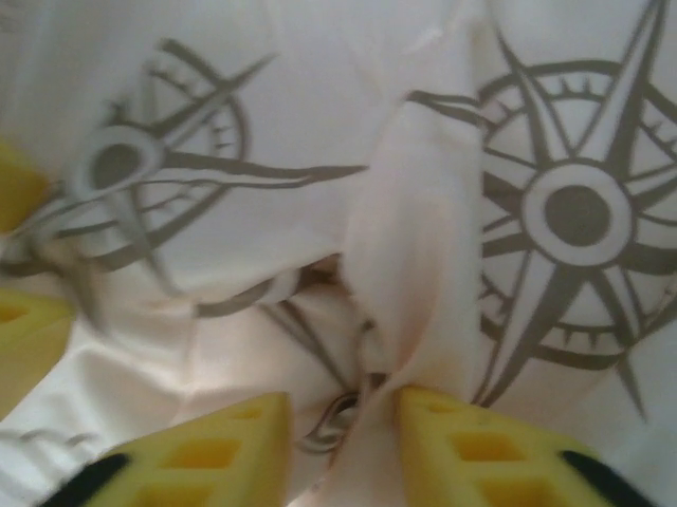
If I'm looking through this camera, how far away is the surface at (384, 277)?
8.6 centimeters
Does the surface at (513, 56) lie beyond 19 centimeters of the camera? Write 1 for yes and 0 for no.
0
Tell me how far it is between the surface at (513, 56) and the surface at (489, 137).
2.0 centimeters
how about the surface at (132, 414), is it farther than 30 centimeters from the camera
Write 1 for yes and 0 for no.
0
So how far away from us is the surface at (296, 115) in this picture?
10.8 centimeters
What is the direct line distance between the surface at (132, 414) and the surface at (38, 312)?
4.5 centimeters
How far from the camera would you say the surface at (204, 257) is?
9.5 centimeters
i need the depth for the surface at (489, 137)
10.1 centimeters
